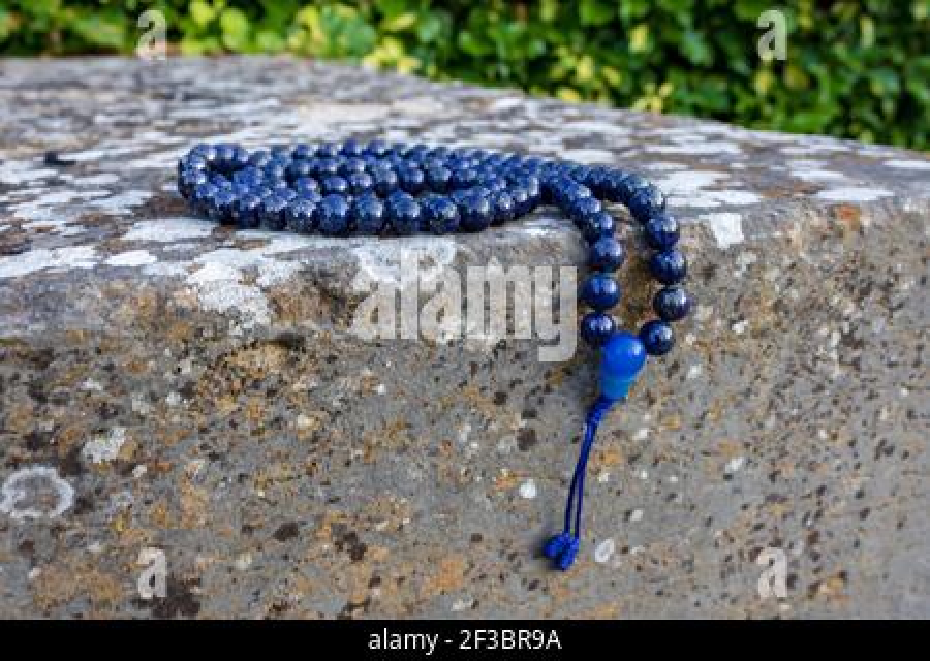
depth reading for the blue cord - 0.401 m
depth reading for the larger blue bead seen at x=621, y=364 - 0.384 m
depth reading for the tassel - 0.390 m
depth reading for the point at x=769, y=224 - 0.410 m
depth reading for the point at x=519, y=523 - 0.405 m
